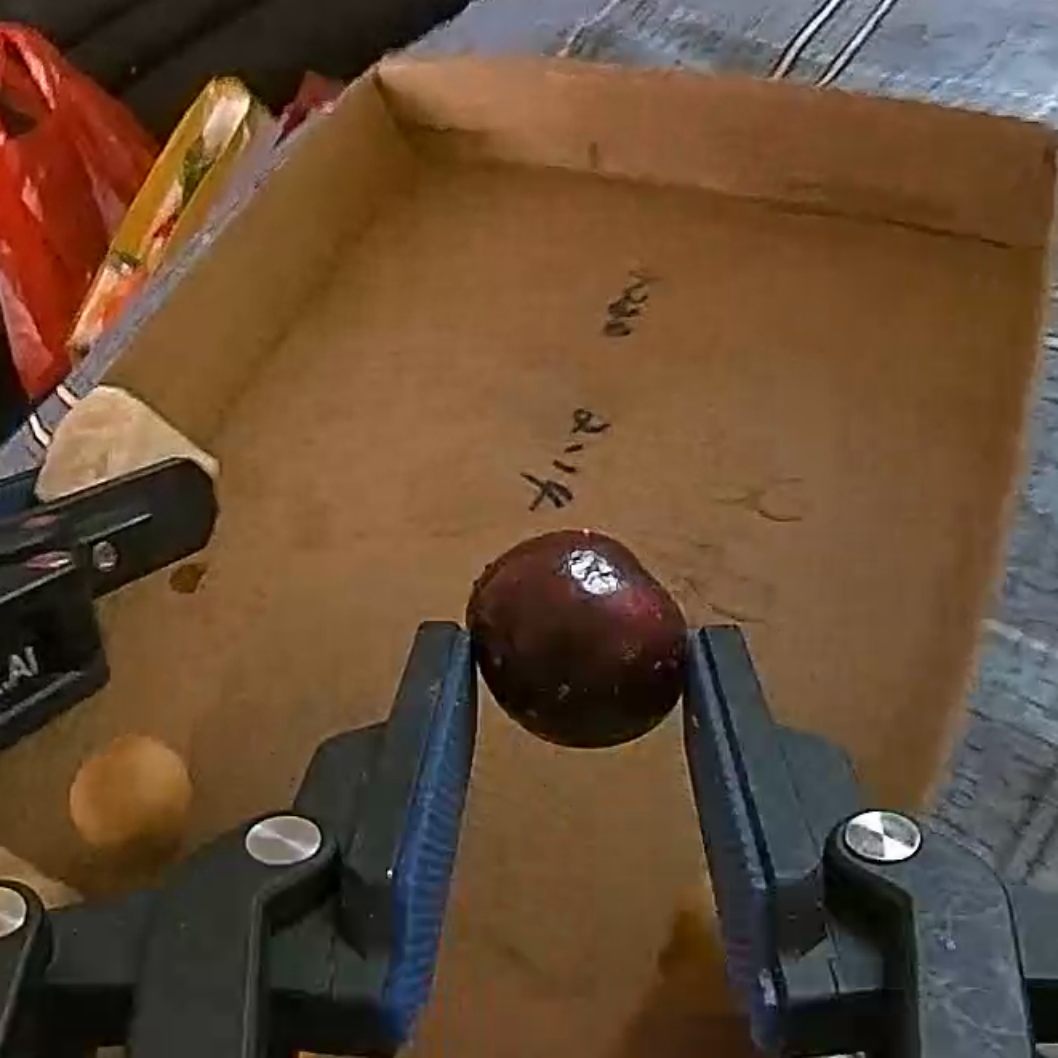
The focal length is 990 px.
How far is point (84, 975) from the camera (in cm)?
6.2
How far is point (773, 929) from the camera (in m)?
0.070
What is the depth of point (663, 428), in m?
0.220
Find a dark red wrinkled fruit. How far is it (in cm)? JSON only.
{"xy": [577, 629], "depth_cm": 11.5}
